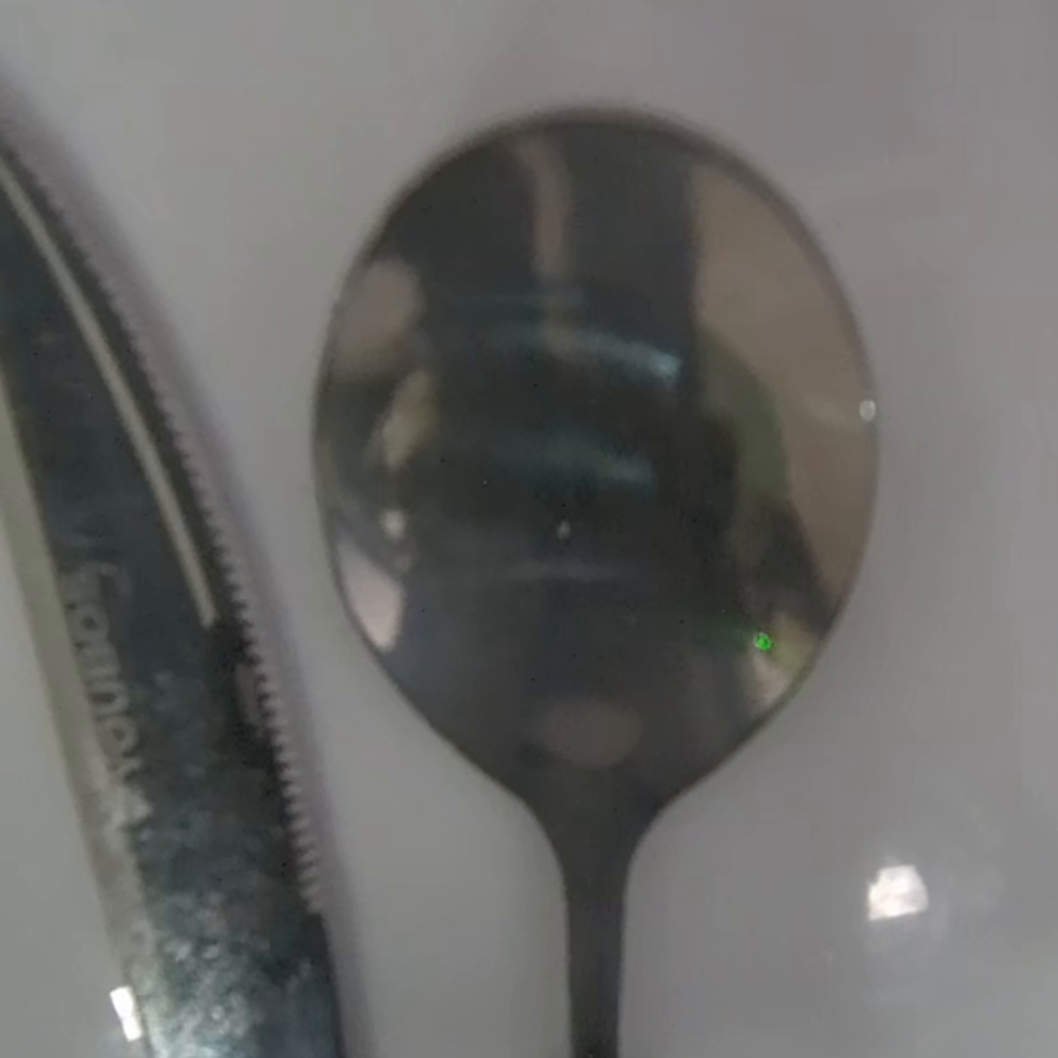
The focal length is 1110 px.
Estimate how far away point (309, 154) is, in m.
0.073
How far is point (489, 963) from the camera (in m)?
0.090
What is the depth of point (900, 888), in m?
0.092
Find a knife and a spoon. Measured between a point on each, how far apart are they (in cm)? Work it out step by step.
Knife: pixel (164, 699), depth ~ 8.2 cm
Spoon: pixel (494, 471), depth ~ 7.6 cm
Offset in the image plane ~ 2.9 cm
Depth offset = 8.2 - 7.6 = 0.6 cm
Total distance = sqrt(offset in the image plane**2 + depth offset**2) = sqrt(2.9**2 + 0.6**2) = 3.0 cm
